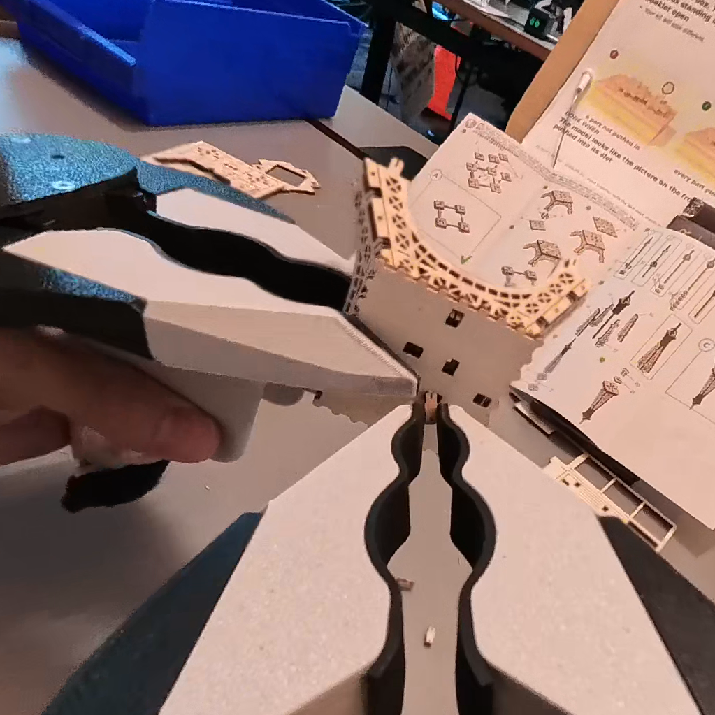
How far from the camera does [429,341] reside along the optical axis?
14.7 centimetres

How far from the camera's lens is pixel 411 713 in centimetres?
21.2

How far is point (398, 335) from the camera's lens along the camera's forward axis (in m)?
0.148

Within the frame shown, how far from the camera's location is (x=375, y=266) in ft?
0.459

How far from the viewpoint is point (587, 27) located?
19.56 inches

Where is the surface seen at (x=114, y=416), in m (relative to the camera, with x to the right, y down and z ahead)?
(-0.066, 0.018, 0.165)

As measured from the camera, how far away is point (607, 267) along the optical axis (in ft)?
1.396

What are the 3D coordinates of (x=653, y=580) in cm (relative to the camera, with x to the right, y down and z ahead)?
(4.3, 3.2, 7.2)

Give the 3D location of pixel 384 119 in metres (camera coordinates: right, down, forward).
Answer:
(0.046, -0.314, 0.848)

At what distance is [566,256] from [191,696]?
0.429 metres

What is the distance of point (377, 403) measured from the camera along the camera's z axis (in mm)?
159

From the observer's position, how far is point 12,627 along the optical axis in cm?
21.2

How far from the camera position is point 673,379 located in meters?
0.367
